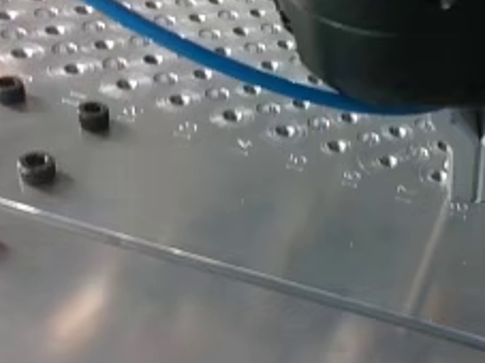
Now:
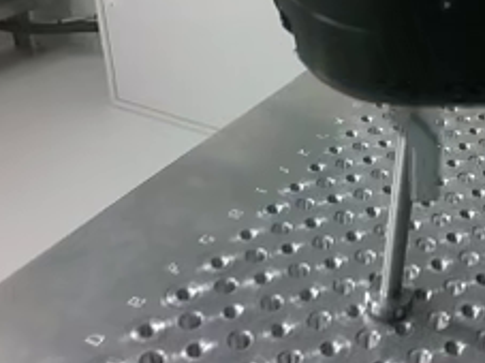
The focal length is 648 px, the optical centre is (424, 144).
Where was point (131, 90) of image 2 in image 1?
out of view
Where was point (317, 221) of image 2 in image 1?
out of view
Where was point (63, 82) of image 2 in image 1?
out of view
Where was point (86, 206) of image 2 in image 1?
out of view
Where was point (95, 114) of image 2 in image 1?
out of view
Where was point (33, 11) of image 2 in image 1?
out of view
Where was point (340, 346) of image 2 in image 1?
out of view
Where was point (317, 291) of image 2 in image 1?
out of view
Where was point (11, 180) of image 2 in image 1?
out of view
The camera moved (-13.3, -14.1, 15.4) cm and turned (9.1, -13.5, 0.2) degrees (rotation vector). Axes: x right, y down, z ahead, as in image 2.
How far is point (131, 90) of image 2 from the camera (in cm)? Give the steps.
Same point in image 1: out of view, so can't triangulate
Depth ≈ 163.2 cm
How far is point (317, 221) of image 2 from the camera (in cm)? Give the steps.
Same point in image 1: out of view, so can't triangulate
Depth ≈ 29.6 cm
